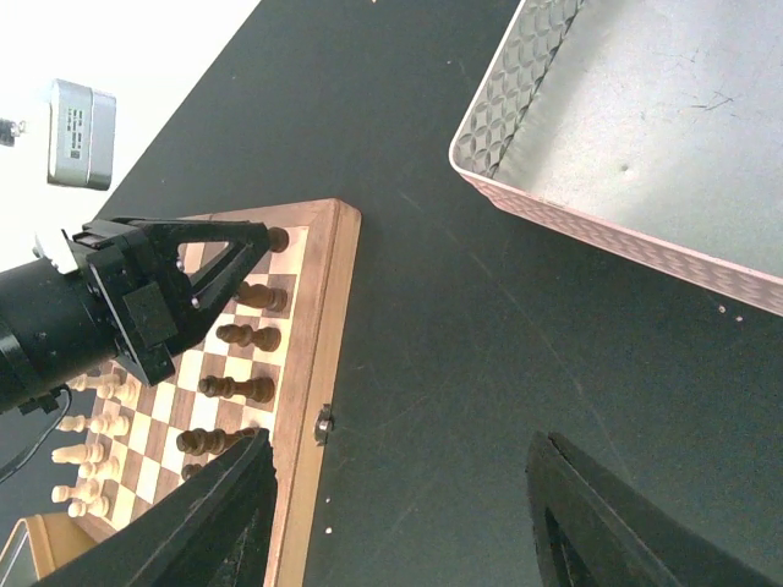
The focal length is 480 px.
Q: how far to the board @ (313,269) from the fingertips
Roughly is fine. Tell me briefly.
A: I estimate 23 centimeters.
Q: What forward distance along the tool axis separates the fingertips from the metal tray @ (620,127)? Roughly is fine. Tell me briefly.
A: 18 centimeters forward.
Q: by how far is the metal tray @ (620,127) above or below the gripper axis in the wrist cam image
Roughly is fine. Tell me briefly.
A: The metal tray @ (620,127) is 4 centimeters up.
Q: I need to center on the metal tray @ (620,127). Shift left or right? Tell me briefly.
A: Confirmed: right.
